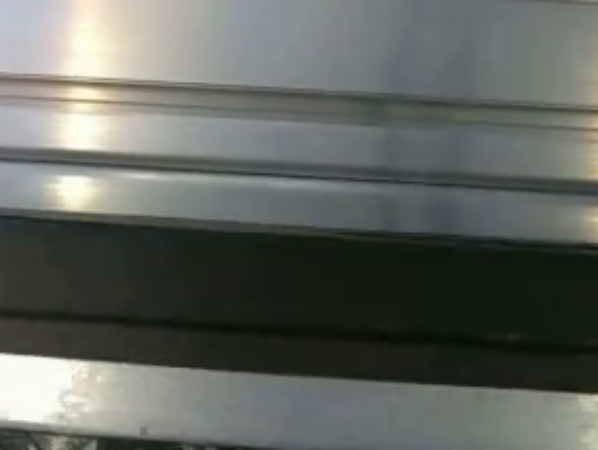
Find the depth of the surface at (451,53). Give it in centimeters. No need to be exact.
Approx. 25 centimeters.

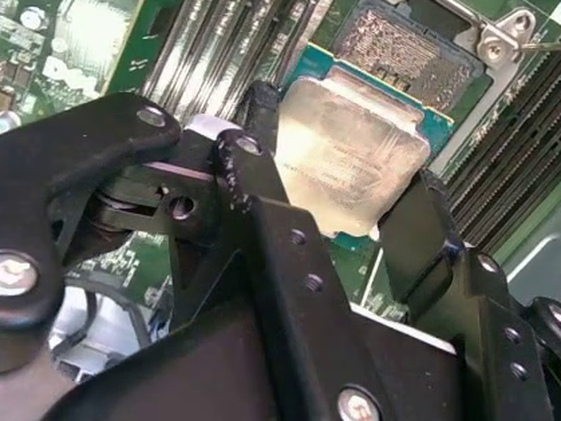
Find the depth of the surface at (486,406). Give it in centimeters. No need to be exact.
Approx. 8 centimeters.

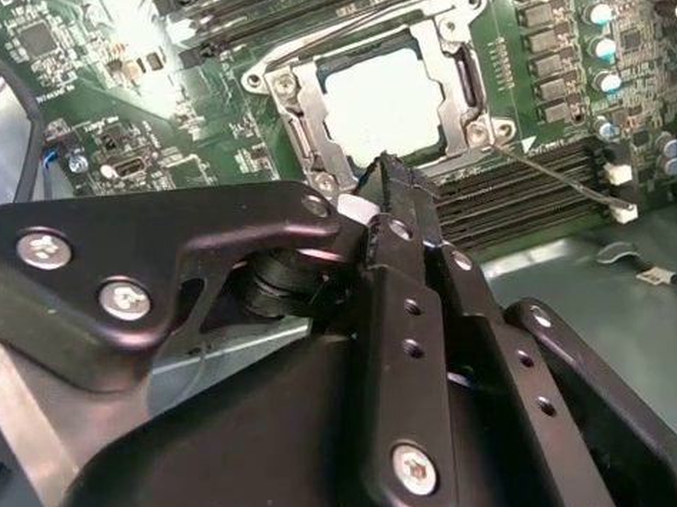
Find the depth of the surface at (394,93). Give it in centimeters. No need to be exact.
Approx. 23 centimeters.

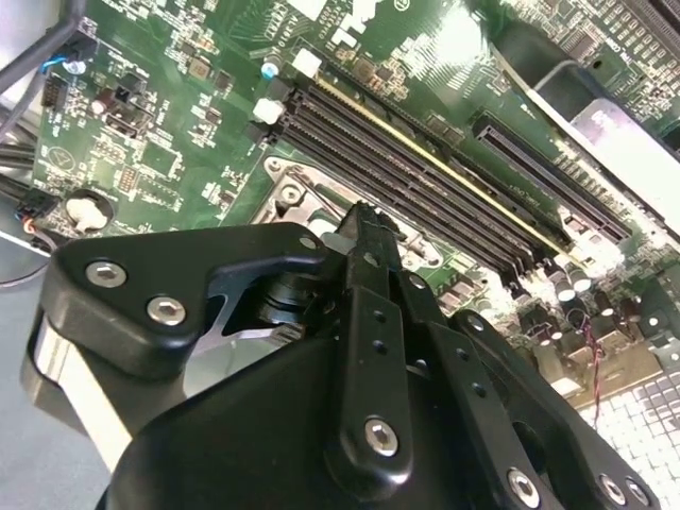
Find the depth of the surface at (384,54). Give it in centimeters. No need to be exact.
Approx. 15 centimeters.

